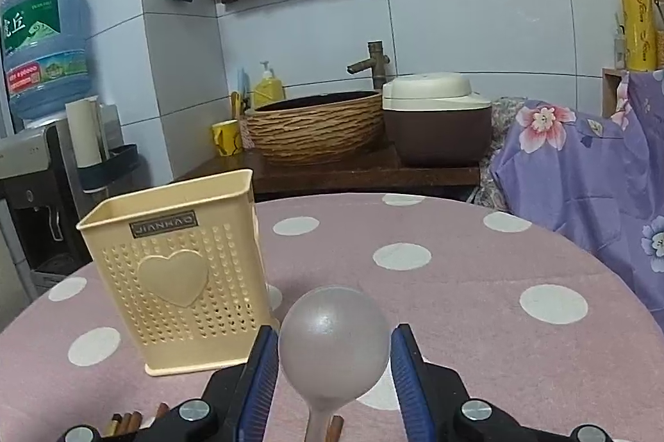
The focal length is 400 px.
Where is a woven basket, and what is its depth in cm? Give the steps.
Pixel: (321, 133)
Edges: (312, 104), (319, 162)
Size in the image = √((319 − 312)² + (162 − 104)²) = 58 px
True size ≈ 13.7 cm
Depth = focal length × true size ÷ size in the image = 400 × 13.7 ÷ 58 = 94.5 cm
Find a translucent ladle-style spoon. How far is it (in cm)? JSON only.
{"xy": [335, 335], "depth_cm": 11.7}
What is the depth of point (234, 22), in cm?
119.3
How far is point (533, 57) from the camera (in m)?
1.035
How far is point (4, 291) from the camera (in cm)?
88.0
